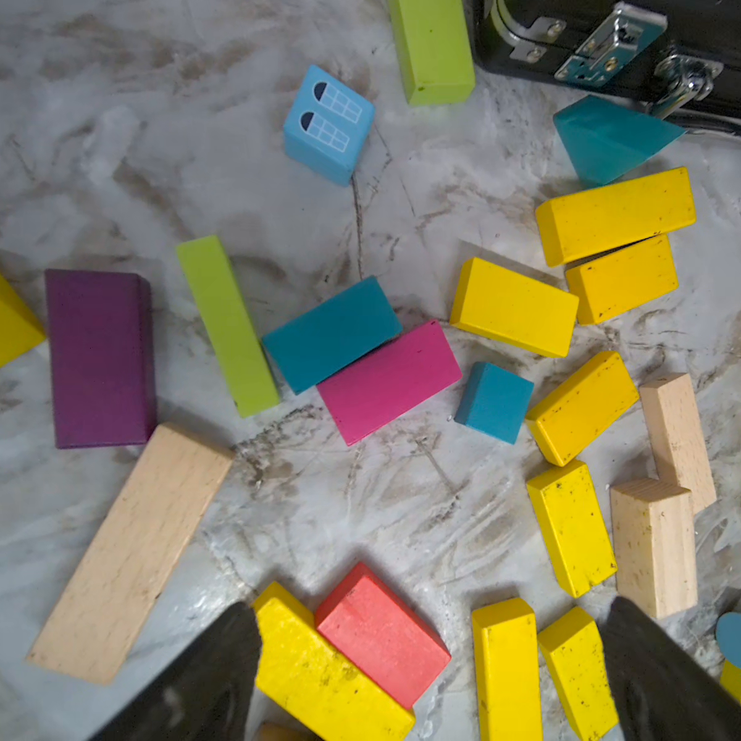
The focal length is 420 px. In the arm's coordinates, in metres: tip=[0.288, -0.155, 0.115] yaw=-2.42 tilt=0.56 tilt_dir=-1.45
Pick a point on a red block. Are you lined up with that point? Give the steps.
Red block: at (381, 632)
Spot straight below the gripper: (357, 497)
Gap right in the picture ≈ 0.008 m
Gap up in the picture ≈ -0.053 m
Picture right, in the arm's axes = (cos(yaw), sin(yaw)) = (cos(-2.42), sin(-2.42)) = (-0.751, -0.661)
Picture up, in the arm's axes = (-sin(yaw), cos(yaw)) = (0.661, -0.751)
Move = gap right * picture right + gap up * picture up = 0.008 * (-0.751, -0.661) + (-0.053) * (0.661, -0.751) = (-0.041, 0.035) m
Goal = tip + move = (0.288, -0.155) + (-0.041, 0.035) = (0.247, -0.120) m
Length of the move = sqrt((-0.041)^2 + 0.035^2) = 0.054 m
Lined up (within 0.02 m)? 0.054 >= 0.02, so no
